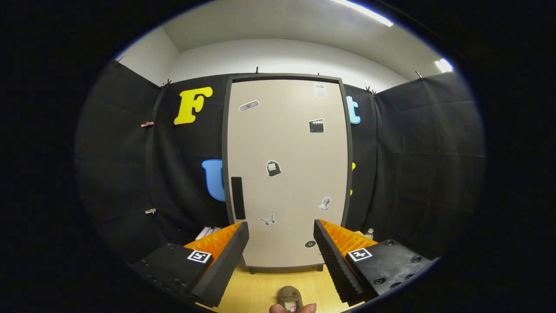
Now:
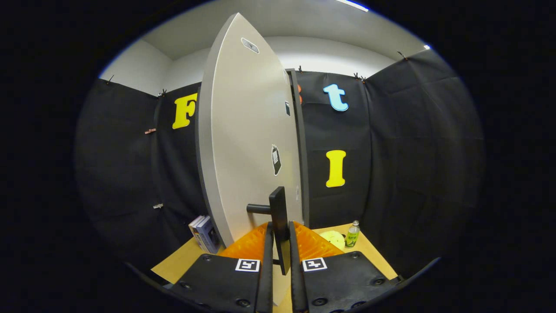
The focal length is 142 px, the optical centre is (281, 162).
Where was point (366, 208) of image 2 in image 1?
[368, 216]
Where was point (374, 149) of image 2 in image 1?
[378, 161]
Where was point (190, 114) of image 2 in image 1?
[197, 109]
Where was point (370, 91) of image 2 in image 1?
[380, 106]
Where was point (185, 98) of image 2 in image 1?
[192, 92]
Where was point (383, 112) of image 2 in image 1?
[390, 127]
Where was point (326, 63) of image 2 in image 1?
[342, 74]
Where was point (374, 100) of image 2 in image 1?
[383, 115]
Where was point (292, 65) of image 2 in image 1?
[310, 73]
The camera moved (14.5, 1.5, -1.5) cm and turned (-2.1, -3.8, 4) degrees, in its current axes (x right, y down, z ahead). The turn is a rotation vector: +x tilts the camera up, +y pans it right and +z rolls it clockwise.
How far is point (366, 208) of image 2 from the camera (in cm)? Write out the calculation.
In image 1: (368, 216)
Lens distortion: too large to triangulate
Estimated depth ≈ 103.1 cm
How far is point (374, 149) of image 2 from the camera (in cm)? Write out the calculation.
In image 1: (378, 161)
Lens distortion: too large to triangulate
Estimated depth ≈ 96.6 cm
